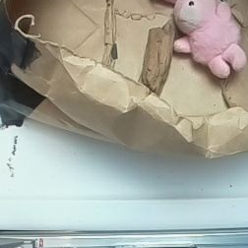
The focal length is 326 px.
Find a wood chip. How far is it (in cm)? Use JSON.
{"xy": [155, 59], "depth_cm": 27.1}
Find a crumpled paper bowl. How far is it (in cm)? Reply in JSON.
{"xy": [224, 131], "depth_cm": 18.1}
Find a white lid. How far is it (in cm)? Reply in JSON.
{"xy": [146, 181], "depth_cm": 27.6}
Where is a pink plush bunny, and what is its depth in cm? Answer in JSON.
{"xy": [207, 27], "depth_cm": 25.3}
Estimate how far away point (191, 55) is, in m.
0.278
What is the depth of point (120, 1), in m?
0.283
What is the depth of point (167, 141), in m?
0.187
